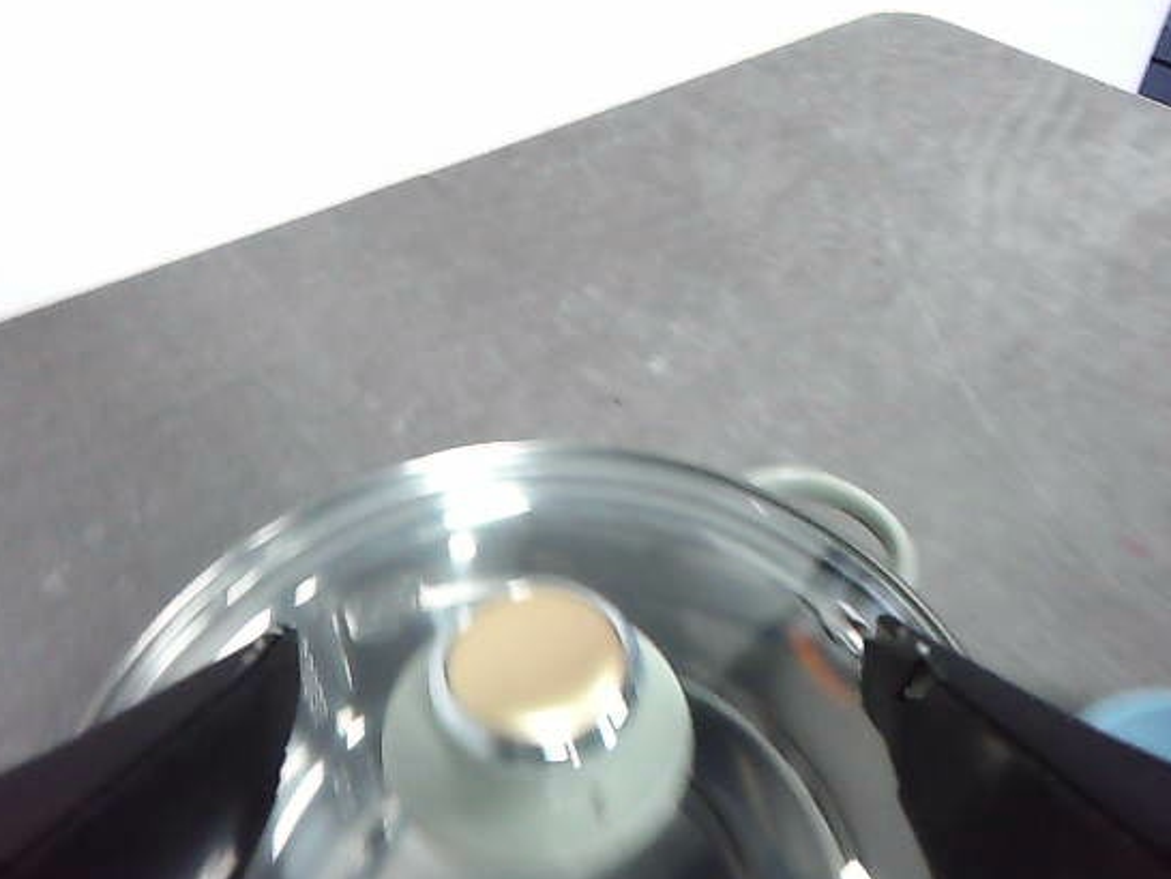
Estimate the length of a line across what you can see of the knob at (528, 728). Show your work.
Physical size ≈ 6.2 cm
Opposite edges: (445, 634), (638, 852)
Apparent size = sqrt((638 - 445)^2 + (852 - 634)^2) = 291 px
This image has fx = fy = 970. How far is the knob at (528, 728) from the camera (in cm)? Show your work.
Depth = focal length * physical size / apparent size = 970 * 6.2 / 291 = 20.7 cm
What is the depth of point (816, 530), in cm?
31.1
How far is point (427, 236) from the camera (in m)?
0.668
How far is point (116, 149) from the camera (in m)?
0.592
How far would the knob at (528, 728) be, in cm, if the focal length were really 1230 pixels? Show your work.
Depth = focal length * physical size / apparent size = 1230 * 6.2 / 291 = 26.2 cm
